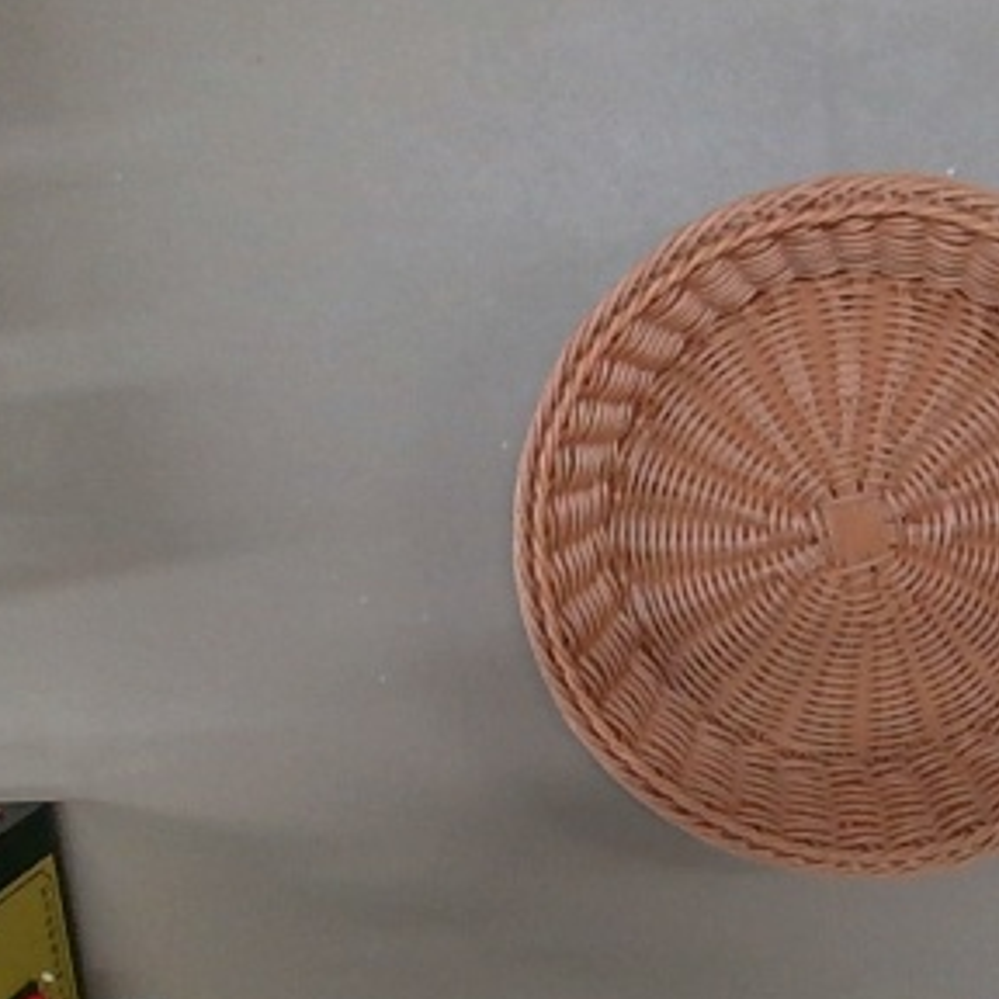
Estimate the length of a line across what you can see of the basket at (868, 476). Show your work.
Real span ≈ 29.0 cm
Edges: (870, 178), (870, 872)
Apparent span = 872 - 178 = 694 px
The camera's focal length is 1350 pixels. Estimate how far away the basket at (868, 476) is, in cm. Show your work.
Distance = focal length × real span / apparent span = 1350 × 29.0 / 694 = 56.4 cm
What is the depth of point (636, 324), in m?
0.551
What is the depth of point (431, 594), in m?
0.627
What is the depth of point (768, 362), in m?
0.585
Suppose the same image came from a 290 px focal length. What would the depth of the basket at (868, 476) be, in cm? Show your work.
Distance = focal length × real span / apparent span = 290 × 29.0 / 694 = 12.1 cm
